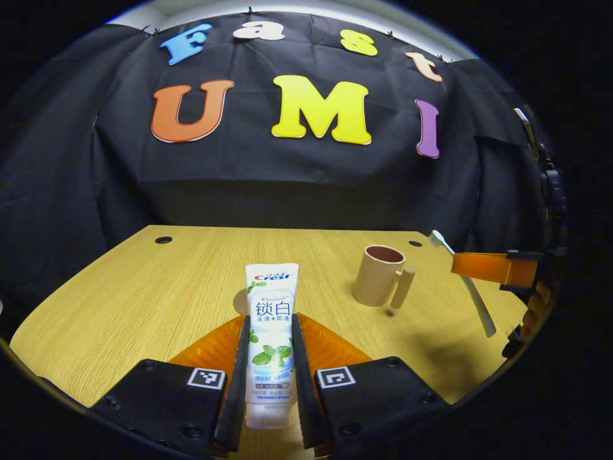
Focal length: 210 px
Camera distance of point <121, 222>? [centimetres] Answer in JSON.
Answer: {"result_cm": 48.0}
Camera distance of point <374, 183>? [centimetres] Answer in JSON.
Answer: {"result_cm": 69.3}
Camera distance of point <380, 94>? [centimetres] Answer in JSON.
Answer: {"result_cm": 58.1}
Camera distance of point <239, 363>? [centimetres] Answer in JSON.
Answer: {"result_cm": 7.4}
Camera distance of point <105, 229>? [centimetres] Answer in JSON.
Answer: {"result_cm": 43.9}
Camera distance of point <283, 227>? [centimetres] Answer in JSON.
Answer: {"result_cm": 68.0}
